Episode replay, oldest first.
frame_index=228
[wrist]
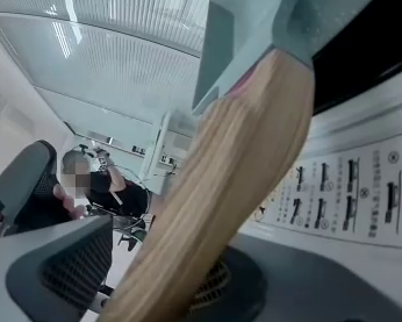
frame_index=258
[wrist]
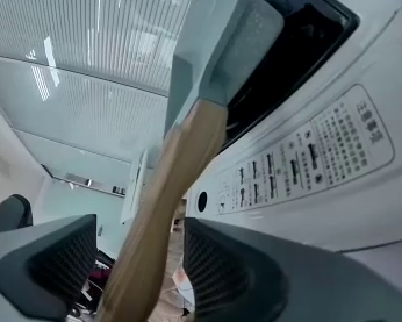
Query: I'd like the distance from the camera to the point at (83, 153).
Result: Roughly 159 centimetres.
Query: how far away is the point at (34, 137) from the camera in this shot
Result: Roughly 133 centimetres.
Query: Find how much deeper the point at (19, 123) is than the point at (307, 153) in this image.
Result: Roughly 101 centimetres.
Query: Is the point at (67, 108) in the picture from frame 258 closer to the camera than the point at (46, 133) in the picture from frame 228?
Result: Yes.
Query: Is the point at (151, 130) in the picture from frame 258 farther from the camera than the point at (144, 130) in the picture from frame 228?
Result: No.
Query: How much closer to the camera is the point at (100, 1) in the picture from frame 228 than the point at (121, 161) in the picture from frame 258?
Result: 124 centimetres.
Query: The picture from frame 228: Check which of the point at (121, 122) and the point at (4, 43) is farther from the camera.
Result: The point at (121, 122).
